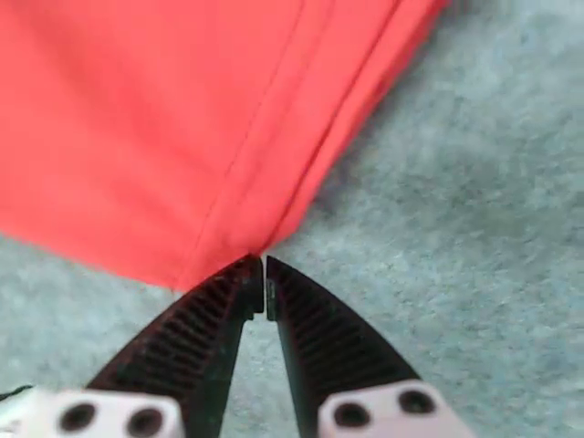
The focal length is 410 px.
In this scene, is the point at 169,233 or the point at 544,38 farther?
the point at 169,233

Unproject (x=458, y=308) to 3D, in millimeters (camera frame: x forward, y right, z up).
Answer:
(154, 63, -35)

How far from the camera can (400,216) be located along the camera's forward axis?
0.14m

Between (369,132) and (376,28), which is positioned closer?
(376,28)

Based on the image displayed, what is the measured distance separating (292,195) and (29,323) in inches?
5.78

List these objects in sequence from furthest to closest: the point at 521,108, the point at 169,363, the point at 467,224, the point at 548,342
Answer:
the point at 548,342, the point at 467,224, the point at 521,108, the point at 169,363

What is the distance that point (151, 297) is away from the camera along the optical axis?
17.1 cm

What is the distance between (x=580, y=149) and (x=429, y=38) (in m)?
0.05

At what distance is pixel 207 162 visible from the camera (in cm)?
12.8

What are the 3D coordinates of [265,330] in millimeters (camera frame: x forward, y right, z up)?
(174, -9, -49)

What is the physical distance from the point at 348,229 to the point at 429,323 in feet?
0.17

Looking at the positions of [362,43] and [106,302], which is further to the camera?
[106,302]

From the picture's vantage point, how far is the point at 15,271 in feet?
0.57

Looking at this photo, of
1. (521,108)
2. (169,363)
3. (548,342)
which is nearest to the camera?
(169,363)

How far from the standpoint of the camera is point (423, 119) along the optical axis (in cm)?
11.7

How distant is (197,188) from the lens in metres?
0.13

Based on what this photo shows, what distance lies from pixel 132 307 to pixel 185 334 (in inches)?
3.57

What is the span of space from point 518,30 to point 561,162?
0.134ft

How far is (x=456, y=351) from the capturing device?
16.6 cm

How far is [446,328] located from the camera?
160mm

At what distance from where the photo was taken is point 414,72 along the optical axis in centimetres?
11.1

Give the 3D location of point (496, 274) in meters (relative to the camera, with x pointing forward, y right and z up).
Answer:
(0.143, 0.072, -0.021)

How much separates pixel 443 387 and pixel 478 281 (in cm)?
6.1
